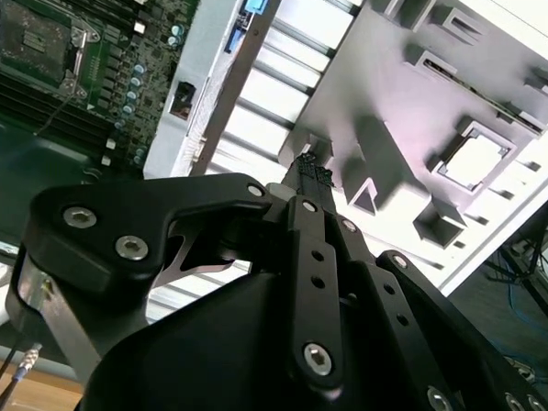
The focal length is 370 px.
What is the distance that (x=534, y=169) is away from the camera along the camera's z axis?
38.6 cm

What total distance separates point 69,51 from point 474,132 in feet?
1.250

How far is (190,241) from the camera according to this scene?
10.0 centimetres

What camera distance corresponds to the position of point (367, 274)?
0.096m

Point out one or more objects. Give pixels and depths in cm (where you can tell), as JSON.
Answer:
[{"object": "thin cable", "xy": [25, 364]}, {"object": "bare steel bracket", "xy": [33, 294], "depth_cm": 7.8}]

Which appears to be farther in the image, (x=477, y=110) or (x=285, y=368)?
(x=477, y=110)

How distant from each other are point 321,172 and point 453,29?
0.221m

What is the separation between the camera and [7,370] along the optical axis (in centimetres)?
49.3

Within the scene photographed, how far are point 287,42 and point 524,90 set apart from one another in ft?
0.743

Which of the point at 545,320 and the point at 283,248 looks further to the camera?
the point at 545,320

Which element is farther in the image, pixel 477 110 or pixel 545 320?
pixel 545 320

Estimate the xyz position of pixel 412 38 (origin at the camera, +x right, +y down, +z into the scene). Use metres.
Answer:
(0.123, -0.147, 0.318)

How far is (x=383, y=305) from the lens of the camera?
84mm

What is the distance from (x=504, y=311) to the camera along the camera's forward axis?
1.630 m

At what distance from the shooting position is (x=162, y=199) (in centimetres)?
9.1

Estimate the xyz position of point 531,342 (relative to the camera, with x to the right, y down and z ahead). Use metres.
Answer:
(1.249, 0.668, 1.733)

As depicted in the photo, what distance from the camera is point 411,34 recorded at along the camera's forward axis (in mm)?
315
